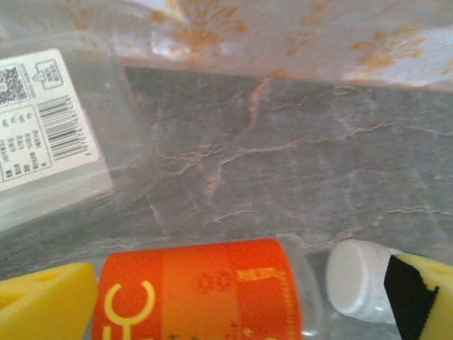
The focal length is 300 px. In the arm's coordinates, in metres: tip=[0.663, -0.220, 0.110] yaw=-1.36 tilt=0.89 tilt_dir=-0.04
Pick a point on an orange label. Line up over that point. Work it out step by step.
Orange label: at (202, 291)
Spot straight below the gripper: (222, 272)
Gap right in the image ≈ -0.009 m
Gap up in the image ≈ -0.006 m
Image right, in the arm's axes = (cos(yaw), sin(yaw)) = (cos(-1.36), sin(-1.36)) = (0.209, -0.978)
Image up, in the arm's axes = (-sin(yaw), cos(yaw)) = (0.978, 0.209)
Move = gap right * image right + gap up * image up = -0.009 * (0.209, -0.978) + (-0.006) * (0.978, 0.209) = (-0.008, 0.008) m
Target = tip + move = (0.663, -0.220) + (-0.008, 0.008) = (0.655, -0.212) m
Distance to move = sqrt((-0.008)^2 + 0.008^2) = 0.011 m
Lined up already (within 0.02 m)? 0.011 < 0.02, so yes
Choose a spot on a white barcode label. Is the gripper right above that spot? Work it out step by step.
White barcode label: at (52, 123)
Spot straight below the gripper: (222, 272)
Gap right in the image ≈ -0.075 m
Gap up in the image ≈ 0.061 m
Image right, in the arm's axes = (cos(yaw), sin(yaw)) = (cos(-1.36), sin(-1.36)) = (0.209, -0.978)
Image up, in the arm's axes = (-sin(yaw), cos(yaw)) = (0.978, 0.209)
Move = gap right * image right + gap up * image up = -0.075 * (0.209, -0.978) + 0.061 * (0.978, 0.209) = (0.044, 0.086) m
Target = tip + move = (0.663, -0.220) + (0.044, 0.086) = (0.707, -0.134) m
Distance to move = sqrt(0.044^2 + 0.086^2) = 0.097 m
Lined up (within 0.02 m)? 0.097 >= 0.02, so no
